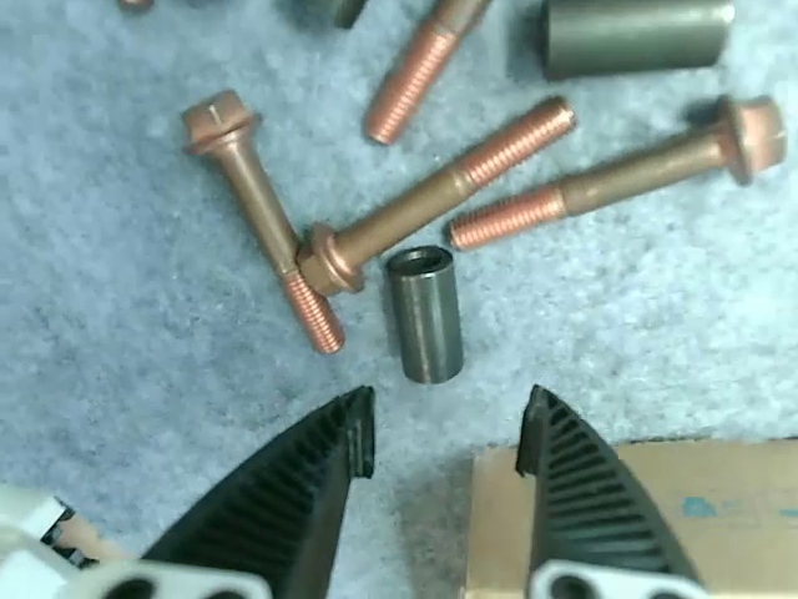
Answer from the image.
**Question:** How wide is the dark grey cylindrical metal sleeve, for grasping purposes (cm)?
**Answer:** 1.7 centimeters.

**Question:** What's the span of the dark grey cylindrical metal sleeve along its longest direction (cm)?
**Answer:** 3.7 centimeters.

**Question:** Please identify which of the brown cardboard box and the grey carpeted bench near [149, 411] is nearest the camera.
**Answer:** The brown cardboard box.

